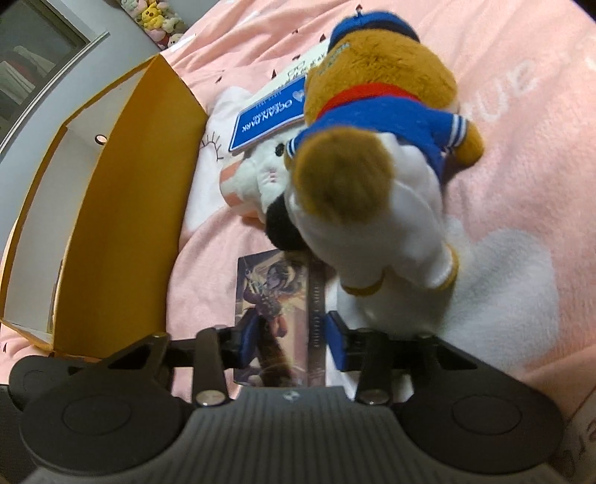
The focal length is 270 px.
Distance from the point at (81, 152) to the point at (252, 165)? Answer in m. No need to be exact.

Approx. 0.37 m.

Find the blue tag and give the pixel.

(268, 115)

